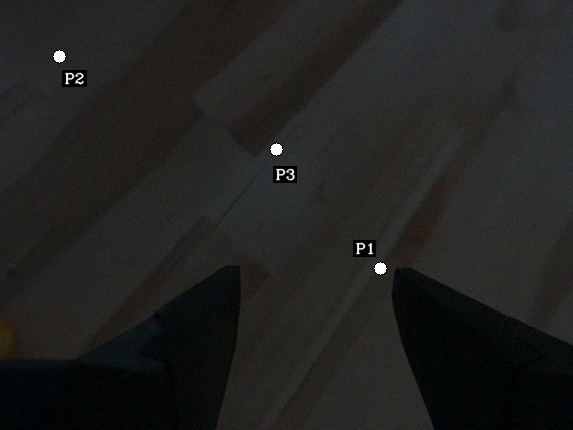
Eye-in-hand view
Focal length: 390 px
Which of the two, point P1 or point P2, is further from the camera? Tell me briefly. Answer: Point P1.
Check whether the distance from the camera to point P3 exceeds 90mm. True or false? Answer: True
